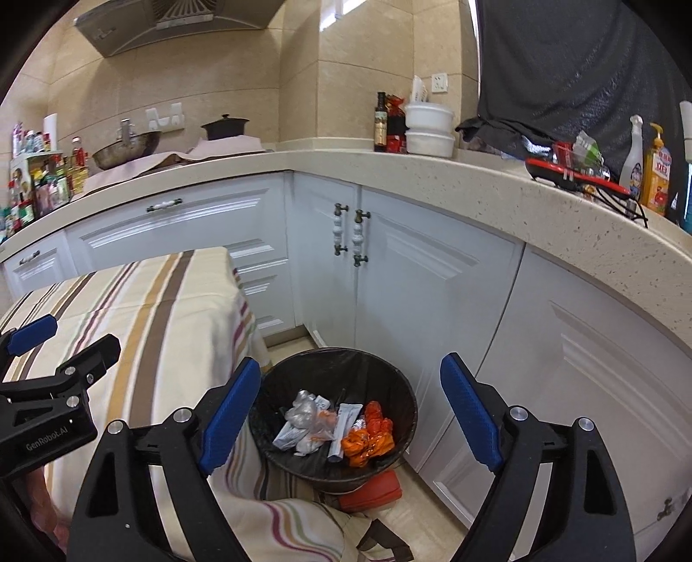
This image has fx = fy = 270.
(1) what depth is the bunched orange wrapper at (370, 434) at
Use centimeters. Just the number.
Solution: 43.1
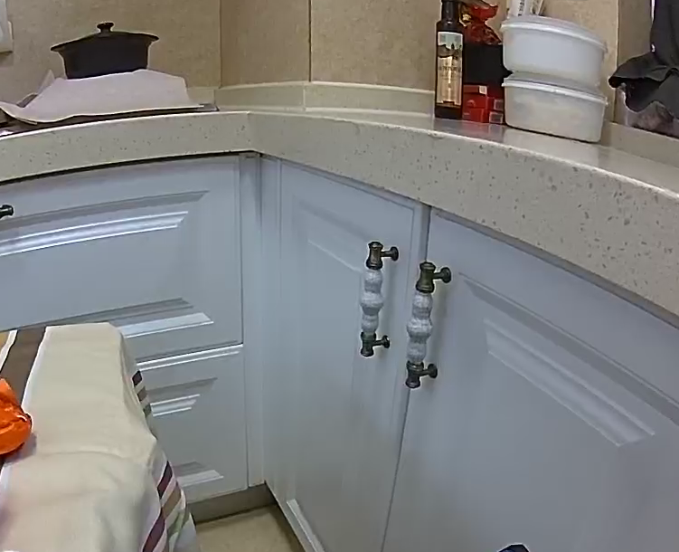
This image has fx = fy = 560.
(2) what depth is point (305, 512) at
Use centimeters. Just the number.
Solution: 85.2
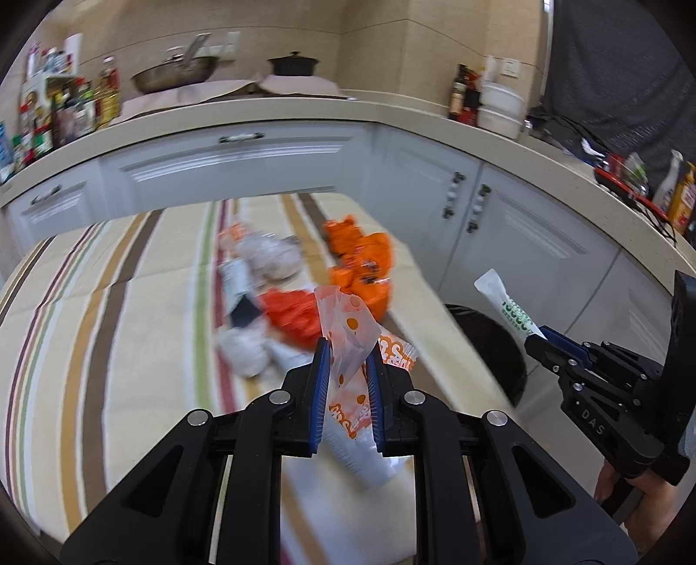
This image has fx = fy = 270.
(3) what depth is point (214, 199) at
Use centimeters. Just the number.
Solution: 64.2
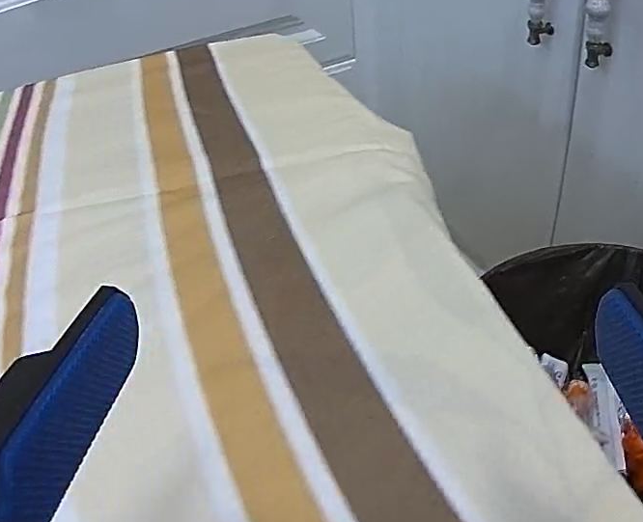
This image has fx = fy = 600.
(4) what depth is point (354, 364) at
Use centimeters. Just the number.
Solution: 22.9
